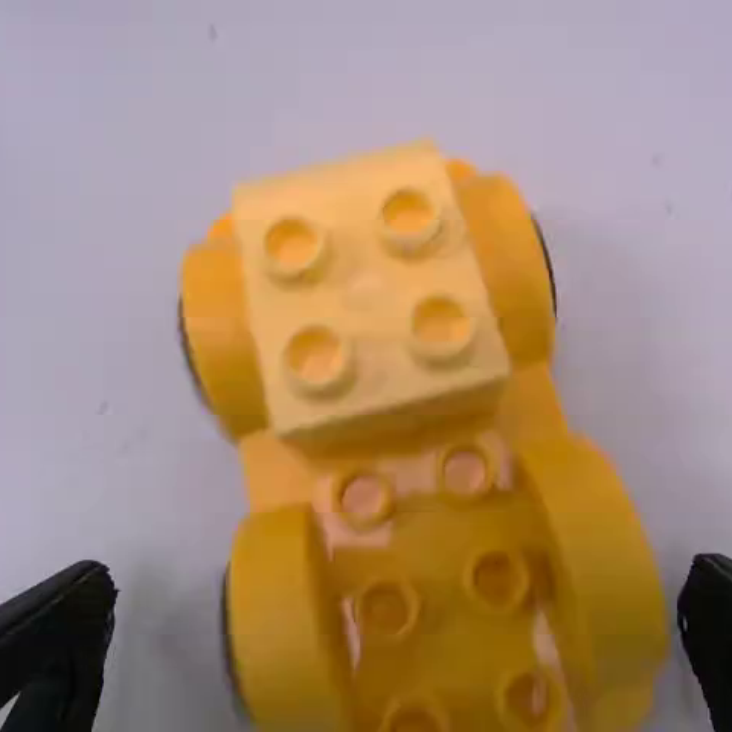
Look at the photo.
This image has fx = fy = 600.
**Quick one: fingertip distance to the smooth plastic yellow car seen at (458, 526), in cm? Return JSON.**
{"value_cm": 1.7}

